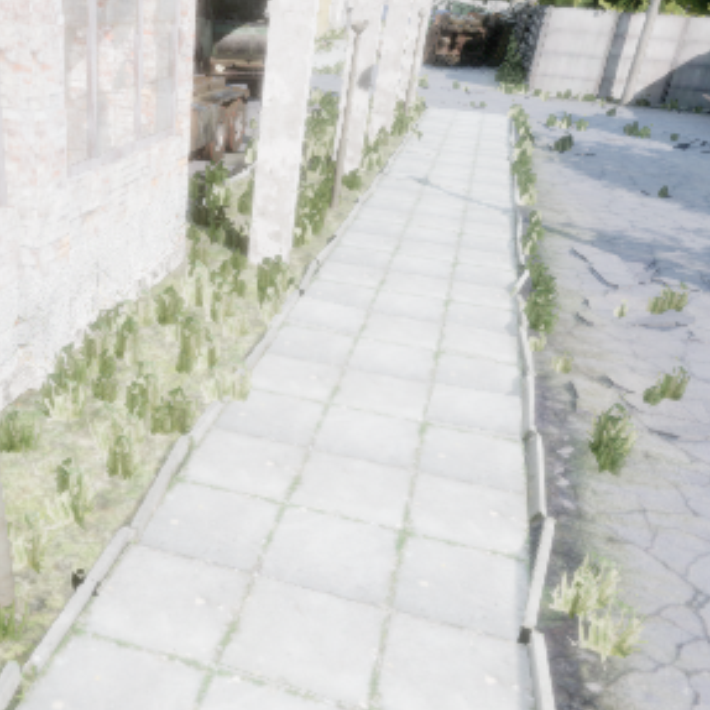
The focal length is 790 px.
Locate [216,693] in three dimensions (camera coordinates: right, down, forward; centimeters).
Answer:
(-86, 211, 465)

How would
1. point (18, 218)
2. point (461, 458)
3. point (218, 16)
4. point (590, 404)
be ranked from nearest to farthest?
point (18, 218) < point (461, 458) < point (590, 404) < point (218, 16)

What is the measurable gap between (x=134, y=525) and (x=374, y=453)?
2648 millimetres

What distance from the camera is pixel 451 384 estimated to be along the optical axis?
9385mm

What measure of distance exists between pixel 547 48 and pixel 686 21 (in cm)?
565

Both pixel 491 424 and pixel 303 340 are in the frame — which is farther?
pixel 303 340

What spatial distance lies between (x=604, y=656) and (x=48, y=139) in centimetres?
619

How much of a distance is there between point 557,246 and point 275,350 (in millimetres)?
7822

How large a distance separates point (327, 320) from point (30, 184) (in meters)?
4.58

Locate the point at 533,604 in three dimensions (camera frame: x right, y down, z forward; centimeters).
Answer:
(122, 180, 578)

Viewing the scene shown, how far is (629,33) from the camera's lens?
40257 mm

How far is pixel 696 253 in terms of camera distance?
16324mm

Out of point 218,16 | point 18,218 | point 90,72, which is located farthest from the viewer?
point 218,16

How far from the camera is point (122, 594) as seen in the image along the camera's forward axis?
528 cm

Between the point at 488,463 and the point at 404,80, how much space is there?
989 inches

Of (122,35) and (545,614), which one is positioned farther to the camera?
(122,35)

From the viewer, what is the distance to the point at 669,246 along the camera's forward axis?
1663 centimetres

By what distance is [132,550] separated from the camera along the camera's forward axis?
18.8 ft

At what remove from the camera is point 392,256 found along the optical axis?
1383 cm

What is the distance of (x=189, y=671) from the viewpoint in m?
4.76

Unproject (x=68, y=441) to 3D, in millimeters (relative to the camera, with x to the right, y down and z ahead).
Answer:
(-2690, 814, 6990)

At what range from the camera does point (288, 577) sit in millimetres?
5779
